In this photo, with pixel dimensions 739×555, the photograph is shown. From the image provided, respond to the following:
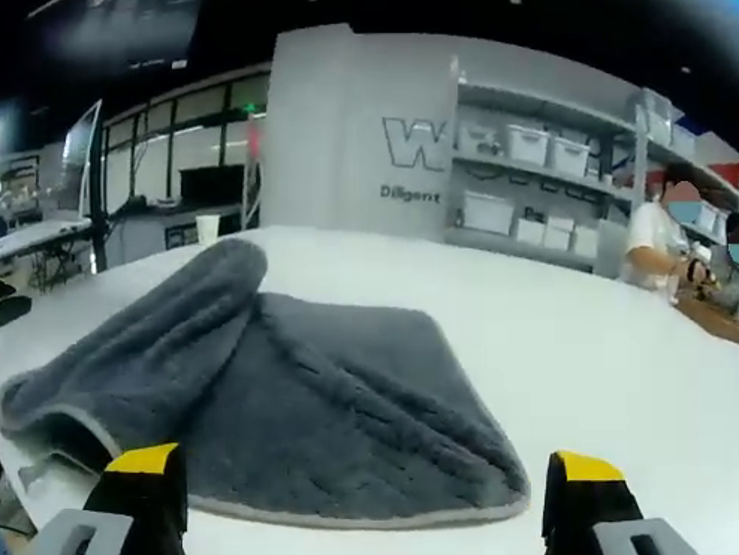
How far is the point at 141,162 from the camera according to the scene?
3803mm

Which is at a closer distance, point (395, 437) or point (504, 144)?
point (395, 437)

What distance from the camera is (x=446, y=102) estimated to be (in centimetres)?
247.7

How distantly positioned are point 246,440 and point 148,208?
2.848 meters

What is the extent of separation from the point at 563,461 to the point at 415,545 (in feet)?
0.330

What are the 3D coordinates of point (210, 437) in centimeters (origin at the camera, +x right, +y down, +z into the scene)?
(-11.1, 10.9, 17.9)

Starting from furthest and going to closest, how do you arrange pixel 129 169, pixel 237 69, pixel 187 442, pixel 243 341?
pixel 129 169 > pixel 237 69 > pixel 243 341 > pixel 187 442

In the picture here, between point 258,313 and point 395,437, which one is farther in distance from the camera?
point 258,313

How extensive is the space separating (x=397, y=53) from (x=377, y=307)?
2.946 meters

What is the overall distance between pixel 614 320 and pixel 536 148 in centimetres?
175.0

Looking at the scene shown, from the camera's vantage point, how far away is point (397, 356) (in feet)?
1.041

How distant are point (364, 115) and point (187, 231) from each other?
1814 millimetres

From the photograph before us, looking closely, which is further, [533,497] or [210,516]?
[533,497]

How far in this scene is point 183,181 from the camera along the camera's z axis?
3.417 metres

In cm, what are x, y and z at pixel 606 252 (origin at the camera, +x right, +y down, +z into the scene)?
(127.8, -17.5, 135.7)

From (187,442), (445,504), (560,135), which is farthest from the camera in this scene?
(560,135)

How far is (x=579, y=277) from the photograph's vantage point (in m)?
0.916

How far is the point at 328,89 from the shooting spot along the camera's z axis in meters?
2.526

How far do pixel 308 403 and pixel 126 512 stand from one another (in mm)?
185

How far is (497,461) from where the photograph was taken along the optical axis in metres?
0.178

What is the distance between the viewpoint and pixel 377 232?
2907 mm

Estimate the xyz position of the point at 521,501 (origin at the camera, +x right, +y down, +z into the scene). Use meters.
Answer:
(0.099, 0.137, 0.145)

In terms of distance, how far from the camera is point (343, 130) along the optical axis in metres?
2.702
